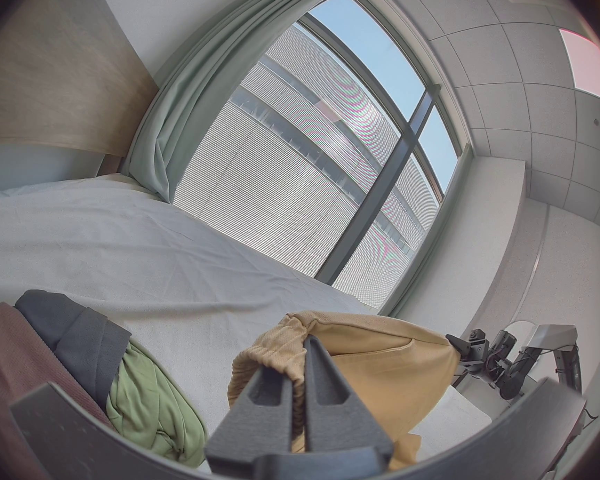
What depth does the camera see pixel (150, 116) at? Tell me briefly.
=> The camera is 22.4 inches from pixel (150, 116).
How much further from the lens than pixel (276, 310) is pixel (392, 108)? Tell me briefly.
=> Just about 30.5 inches.
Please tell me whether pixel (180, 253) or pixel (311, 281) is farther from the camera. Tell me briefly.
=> My answer is pixel (311, 281).
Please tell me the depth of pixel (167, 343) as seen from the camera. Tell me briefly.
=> The camera is 8.3 inches from pixel (167, 343).
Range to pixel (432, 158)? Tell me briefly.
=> Close to 68.7 inches.
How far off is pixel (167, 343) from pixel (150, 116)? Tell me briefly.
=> About 37.2 inches apart.
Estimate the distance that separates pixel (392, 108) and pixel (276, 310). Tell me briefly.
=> Estimated: 73.0 inches.
